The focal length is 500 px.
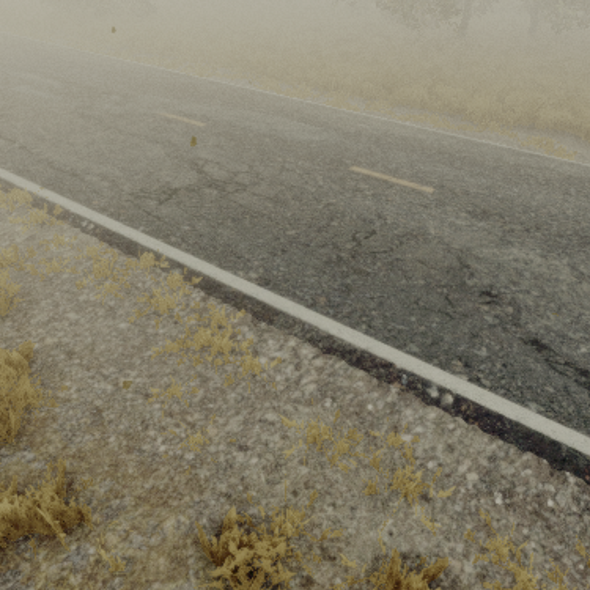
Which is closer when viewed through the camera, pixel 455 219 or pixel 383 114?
pixel 455 219

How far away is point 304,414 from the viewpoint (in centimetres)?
446

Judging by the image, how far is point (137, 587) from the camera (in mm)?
3400

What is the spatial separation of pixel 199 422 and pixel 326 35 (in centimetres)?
2264

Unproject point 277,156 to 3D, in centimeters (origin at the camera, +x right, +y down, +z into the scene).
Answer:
(-28, -249, 869)

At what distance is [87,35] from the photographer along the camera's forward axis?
786 inches

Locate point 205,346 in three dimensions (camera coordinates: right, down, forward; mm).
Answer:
(-854, 466, 5115)

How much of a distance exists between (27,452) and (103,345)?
120cm

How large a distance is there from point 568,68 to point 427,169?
1394 centimetres

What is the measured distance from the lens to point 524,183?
26.6 ft

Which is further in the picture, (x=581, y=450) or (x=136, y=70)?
(x=136, y=70)

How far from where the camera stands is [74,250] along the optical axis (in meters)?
6.44

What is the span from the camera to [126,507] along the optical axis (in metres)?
3.80

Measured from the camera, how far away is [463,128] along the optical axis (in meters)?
11.5

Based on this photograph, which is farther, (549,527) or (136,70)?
(136,70)

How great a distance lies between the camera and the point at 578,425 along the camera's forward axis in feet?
13.7

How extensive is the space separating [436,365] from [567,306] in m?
1.84

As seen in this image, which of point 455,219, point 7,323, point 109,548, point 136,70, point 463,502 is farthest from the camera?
point 136,70

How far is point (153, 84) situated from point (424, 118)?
23.3 ft

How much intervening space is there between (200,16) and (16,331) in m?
26.1

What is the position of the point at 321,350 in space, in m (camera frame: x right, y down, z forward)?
(0.28, 0.50, 5.03)

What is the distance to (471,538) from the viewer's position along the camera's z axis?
3.61 meters

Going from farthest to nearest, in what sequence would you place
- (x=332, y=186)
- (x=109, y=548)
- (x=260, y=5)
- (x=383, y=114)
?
(x=260, y=5), (x=383, y=114), (x=332, y=186), (x=109, y=548)
